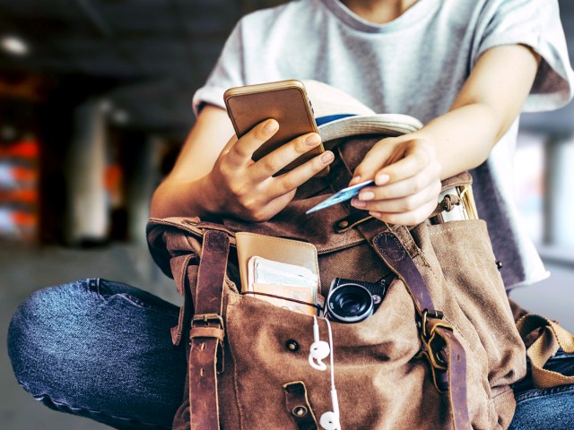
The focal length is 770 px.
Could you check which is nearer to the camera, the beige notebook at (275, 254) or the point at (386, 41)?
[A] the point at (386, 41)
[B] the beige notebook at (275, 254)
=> B
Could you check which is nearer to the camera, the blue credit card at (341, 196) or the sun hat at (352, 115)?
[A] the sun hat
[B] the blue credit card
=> B
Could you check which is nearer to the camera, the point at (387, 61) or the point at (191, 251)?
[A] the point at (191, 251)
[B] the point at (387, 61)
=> A
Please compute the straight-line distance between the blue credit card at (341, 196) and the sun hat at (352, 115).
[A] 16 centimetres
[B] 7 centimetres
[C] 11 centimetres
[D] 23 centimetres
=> D
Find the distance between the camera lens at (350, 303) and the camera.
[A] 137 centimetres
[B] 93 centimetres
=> B
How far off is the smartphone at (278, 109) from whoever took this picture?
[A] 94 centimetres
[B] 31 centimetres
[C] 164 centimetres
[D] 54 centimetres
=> A
